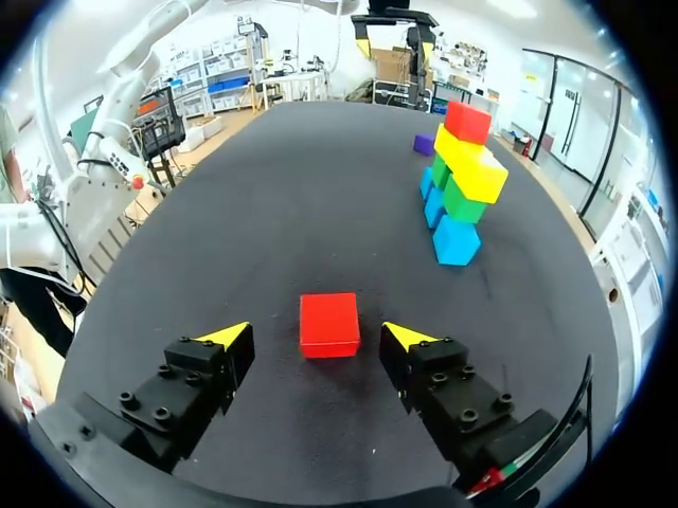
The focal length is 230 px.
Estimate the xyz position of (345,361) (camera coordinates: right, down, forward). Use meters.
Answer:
(0.013, 0.069, 0.122)

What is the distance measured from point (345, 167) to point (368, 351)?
22.4cm

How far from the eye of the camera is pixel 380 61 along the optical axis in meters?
2.57

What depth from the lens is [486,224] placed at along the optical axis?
0.20 metres

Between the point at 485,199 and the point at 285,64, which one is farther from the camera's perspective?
the point at 285,64

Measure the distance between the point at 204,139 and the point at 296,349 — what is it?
127.54 inches

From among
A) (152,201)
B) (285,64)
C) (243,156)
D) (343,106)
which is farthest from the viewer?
(285,64)

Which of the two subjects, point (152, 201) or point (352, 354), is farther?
point (152, 201)

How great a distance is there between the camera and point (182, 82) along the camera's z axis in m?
1.96

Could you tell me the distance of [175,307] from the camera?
0.14 meters

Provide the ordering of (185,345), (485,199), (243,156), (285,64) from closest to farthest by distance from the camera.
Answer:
(185,345) < (485,199) < (243,156) < (285,64)

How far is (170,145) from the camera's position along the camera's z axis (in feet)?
4.30

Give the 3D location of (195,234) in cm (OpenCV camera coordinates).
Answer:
(-13.0, -1.2, 19.8)

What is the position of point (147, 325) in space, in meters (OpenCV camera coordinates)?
(-0.143, 0.063, 0.130)

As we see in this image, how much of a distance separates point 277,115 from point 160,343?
526 millimetres

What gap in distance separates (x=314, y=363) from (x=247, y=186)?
0.693ft

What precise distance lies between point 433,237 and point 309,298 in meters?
0.13

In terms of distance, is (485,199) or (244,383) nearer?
(244,383)

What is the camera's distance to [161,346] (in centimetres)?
12.1

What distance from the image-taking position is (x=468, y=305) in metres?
0.14

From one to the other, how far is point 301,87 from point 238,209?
3691 millimetres

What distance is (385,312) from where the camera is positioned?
0.471 ft

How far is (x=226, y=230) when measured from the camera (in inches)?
7.91
